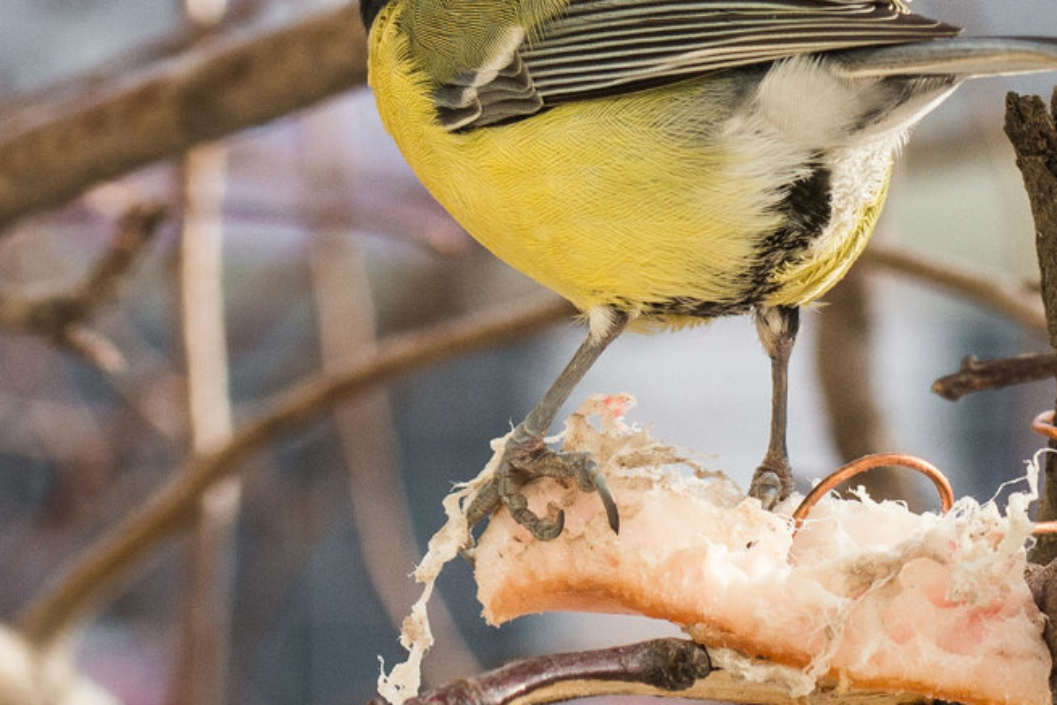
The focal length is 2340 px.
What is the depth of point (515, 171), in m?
0.353
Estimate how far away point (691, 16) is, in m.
0.356
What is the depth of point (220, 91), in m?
0.460
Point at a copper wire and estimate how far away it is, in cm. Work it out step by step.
Pixel: (875, 465)
Edges: (799, 502), (941, 470)
Apparent size = √((941 - 799)² + (502 - 470)²) = 146 px
Actual size ≈ 1.9 cm
Depth = focal length × actual size / apparent size = 2340 × 1.9 / 146 = 30.5 cm
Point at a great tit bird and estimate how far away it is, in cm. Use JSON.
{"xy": [639, 86], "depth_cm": 35.1}
